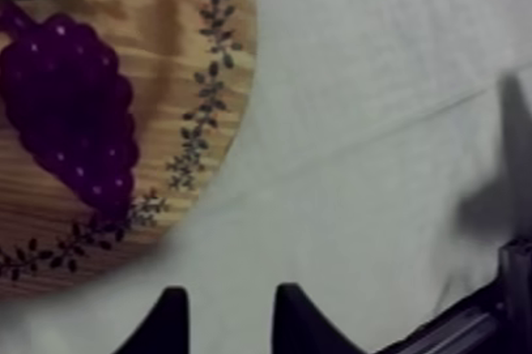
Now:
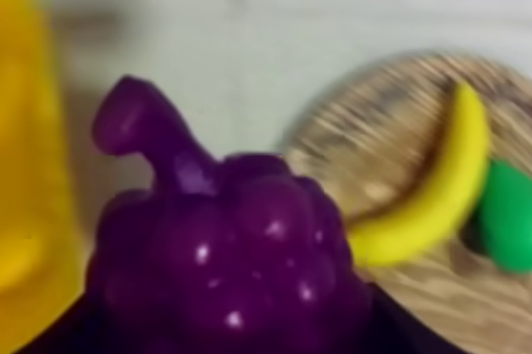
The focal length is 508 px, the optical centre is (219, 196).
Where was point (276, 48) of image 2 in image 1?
out of view
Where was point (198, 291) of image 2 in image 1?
moved
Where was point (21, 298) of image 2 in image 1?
out of view
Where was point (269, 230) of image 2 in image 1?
moved
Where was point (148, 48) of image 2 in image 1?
out of view
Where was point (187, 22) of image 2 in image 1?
out of view
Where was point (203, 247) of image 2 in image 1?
moved
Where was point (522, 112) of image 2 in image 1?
out of view
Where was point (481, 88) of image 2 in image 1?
out of view
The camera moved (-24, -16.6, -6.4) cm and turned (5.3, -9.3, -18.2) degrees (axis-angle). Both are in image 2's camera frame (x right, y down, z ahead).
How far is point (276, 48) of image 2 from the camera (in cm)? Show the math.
Same point in image 1: out of view, so can't triangulate
Estimated depth ~ 33.7 cm
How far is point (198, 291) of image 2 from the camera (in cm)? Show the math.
Same point in image 1: it moved, so can't triangulate
Estimated depth ~ 10.4 cm
